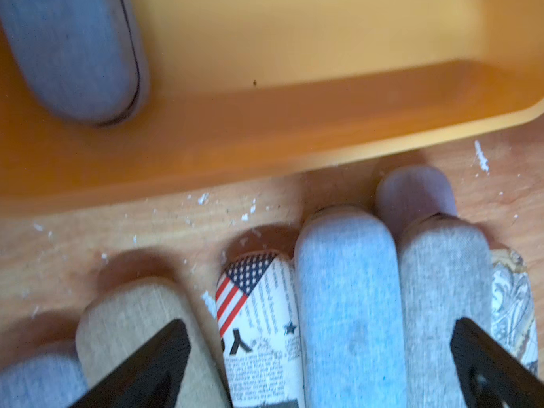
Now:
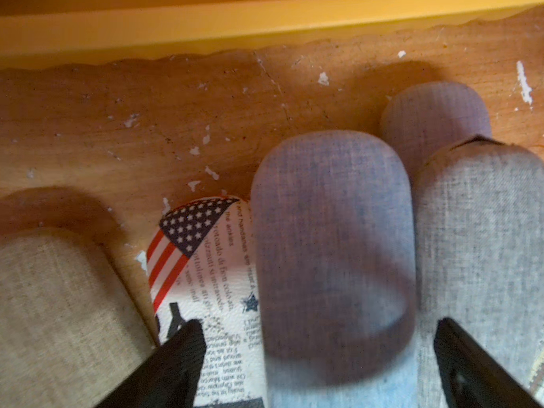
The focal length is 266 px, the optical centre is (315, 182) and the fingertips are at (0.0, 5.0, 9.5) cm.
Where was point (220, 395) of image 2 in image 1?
[267, 398]
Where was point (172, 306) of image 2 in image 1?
[235, 332]
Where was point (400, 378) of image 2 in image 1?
[394, 377]
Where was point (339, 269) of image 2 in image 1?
[352, 303]
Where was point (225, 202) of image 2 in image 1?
[270, 255]
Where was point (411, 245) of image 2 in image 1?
[397, 286]
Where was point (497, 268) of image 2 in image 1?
[453, 300]
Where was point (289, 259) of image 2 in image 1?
[321, 298]
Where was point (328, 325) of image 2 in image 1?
[346, 340]
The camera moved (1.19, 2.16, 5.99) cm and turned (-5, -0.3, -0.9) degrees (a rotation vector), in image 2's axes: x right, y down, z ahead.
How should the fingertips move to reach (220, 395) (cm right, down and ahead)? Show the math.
Same point in image 1: (267, 398)
Lens distortion: small
Without the rotation = (267, 398) rotated by (5, 0.3, 0.9) degrees = (268, 361)
Disparity in x = 268 - 220 = 48 px
Pixels from centre = 268 - 315 = -47 px
Depth = (focal length * move right - pixels from centre * move ahead) / disparity = (266 * 1.19 - (-47) * 5.99) / 48 = (316.54 - (-281.53)) / 48 = 598.07 / 48 = 12.5 cm
Right of the camera ~ -4.5 cm
Down from the camera ~ 9.4 cm
From the fingertips = (right, down, depth) - fingertips = (-4.5, 9.4, 12.5) - (0.0, 5.0, 9.5) = (-4.5, 4.4, 3.0) cm
Between the fingers? no
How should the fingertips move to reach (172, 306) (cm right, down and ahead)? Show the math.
Same point in image 1: (235, 332)
Lens distortion: small
Without the rotation = (235, 332) rotated by (5, 0.3, 0.9) degrees = (238, 301)
Disparity in x = 238 - 172 = 66 px
Pixels from centre = 238 - 315 = -77 px
Depth = (focal length * move right - pixels from centre * move ahead) / disparity = (266 * 1.19 - (-77) * 5.99) / 66 = (316.54 - (-461.23)) / 66 = 777.77 / 66 = 11.8 cm
Right of the camera ~ -6.4 cm
Down from the camera ~ 5.2 cm
From the fingertips = (right, down, depth) - fingertips = (-6.4, 5.2, 11.8) - (0.0, 5.0, 9.5) = (-6.4, 0.2, 2.3) cm
Between the fingers? no
